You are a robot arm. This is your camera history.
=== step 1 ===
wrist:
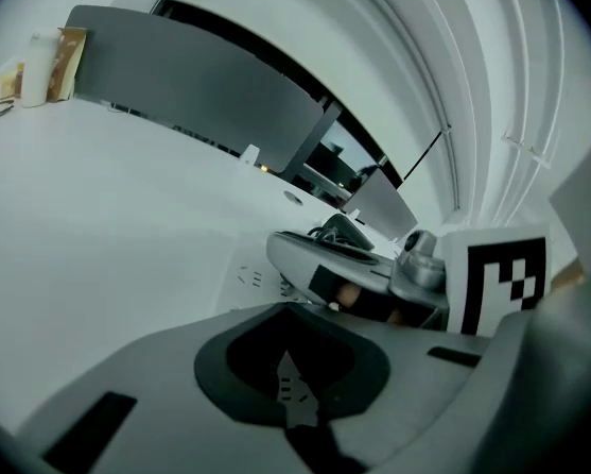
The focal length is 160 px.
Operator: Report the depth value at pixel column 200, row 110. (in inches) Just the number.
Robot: 11.2
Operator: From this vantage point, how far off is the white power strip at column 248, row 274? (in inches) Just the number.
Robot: 7.0
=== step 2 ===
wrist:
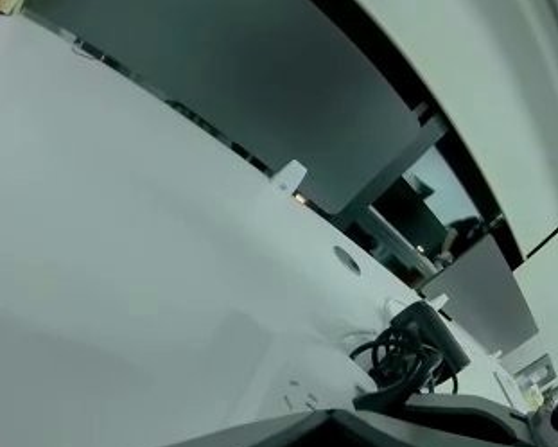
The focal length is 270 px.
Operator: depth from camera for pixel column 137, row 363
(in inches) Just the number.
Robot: 4.8
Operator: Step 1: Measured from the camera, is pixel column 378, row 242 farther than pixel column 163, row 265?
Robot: yes
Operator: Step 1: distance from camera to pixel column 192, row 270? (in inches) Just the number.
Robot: 5.3
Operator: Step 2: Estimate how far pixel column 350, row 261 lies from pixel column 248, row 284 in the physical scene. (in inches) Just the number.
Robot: 11.1
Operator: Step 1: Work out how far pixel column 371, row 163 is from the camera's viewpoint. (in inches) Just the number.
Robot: 41.7
